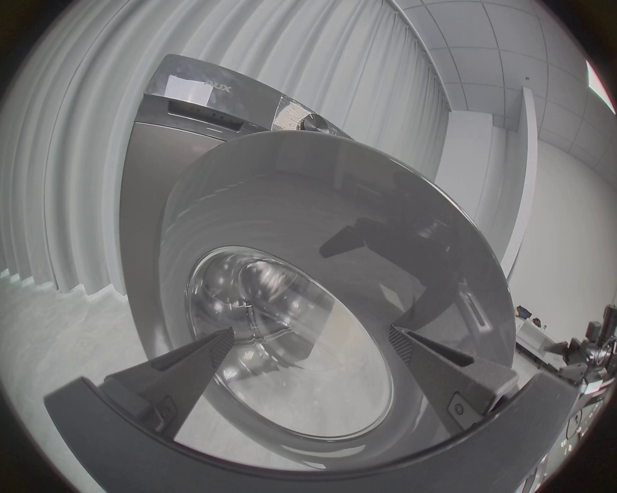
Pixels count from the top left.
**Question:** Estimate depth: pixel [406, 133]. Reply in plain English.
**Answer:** The distance from the camera to pixel [406, 133] is 125 cm.

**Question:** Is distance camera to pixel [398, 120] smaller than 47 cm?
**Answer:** no

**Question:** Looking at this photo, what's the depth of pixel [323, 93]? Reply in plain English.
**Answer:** In camera coordinates, pixel [323, 93] has a depth of 72 cm.

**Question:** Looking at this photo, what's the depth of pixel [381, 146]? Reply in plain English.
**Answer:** The camera sees pixel [381, 146] at a depth of 113 cm.

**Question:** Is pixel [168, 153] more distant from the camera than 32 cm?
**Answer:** no

